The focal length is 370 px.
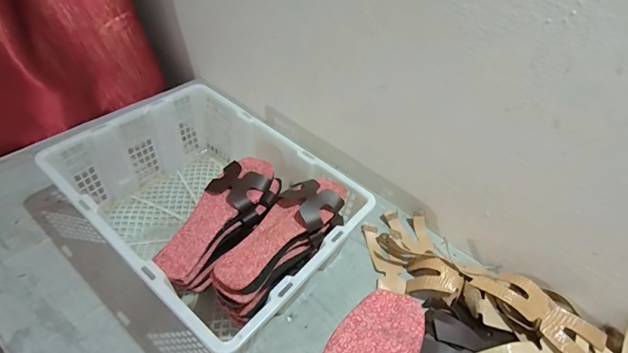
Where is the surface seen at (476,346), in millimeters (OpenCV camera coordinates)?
(269, 282, 622)

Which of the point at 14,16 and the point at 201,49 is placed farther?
the point at 201,49

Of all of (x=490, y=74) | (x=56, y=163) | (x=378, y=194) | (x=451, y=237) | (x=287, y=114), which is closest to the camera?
(x=490, y=74)

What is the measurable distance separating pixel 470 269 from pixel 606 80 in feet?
1.236

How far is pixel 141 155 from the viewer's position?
0.780 m

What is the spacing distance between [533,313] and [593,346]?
0.345 ft

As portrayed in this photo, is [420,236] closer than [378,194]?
Yes

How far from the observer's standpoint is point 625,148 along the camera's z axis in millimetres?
505

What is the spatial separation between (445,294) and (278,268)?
0.316m

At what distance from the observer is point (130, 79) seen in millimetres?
1059

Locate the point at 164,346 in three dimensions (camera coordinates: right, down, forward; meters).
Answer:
(-0.240, 0.272, 0.588)

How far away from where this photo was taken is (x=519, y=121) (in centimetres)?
58.2

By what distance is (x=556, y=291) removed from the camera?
0.683 metres

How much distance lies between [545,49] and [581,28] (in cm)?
4.5

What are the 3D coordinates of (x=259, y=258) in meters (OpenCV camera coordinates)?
(-0.078, 0.117, 0.526)

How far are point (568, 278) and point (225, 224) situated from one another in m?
0.599

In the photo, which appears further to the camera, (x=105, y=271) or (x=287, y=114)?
(x=287, y=114)

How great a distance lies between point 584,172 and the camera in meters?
0.554

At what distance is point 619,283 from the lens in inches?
23.57

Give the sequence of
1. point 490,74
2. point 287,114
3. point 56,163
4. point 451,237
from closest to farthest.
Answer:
point 490,74
point 56,163
point 451,237
point 287,114

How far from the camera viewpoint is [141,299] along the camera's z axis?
628 millimetres

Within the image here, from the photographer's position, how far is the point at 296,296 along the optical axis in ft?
2.200

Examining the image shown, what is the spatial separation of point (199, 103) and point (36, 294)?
18.43 inches
